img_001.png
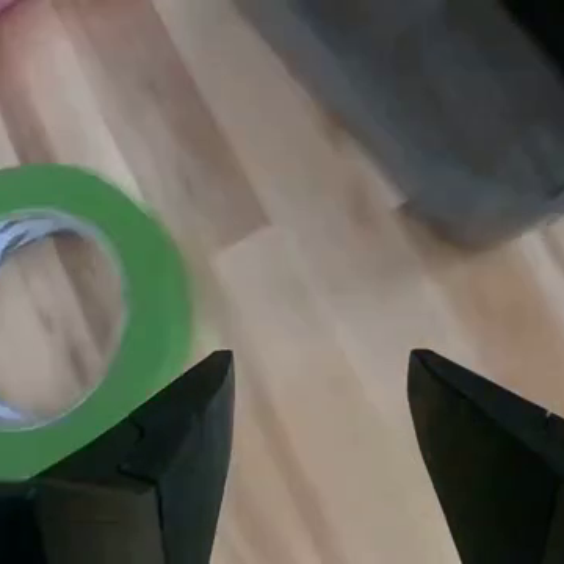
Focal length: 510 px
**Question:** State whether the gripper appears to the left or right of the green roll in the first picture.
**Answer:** right

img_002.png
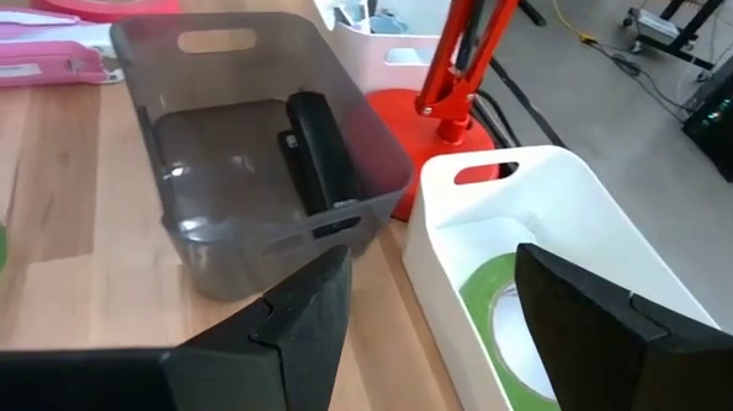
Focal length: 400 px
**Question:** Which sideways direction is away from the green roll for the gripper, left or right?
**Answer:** left

